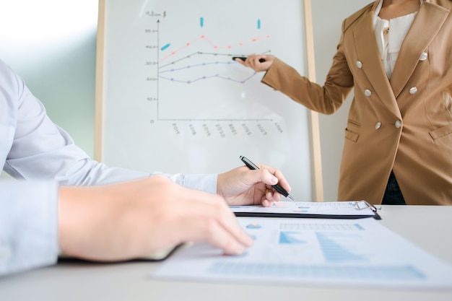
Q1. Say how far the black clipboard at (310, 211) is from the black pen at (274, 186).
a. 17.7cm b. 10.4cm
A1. b

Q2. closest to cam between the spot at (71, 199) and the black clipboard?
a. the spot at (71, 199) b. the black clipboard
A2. a

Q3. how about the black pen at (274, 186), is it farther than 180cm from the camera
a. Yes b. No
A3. b

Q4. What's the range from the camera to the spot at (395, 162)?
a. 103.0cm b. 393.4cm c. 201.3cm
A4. a

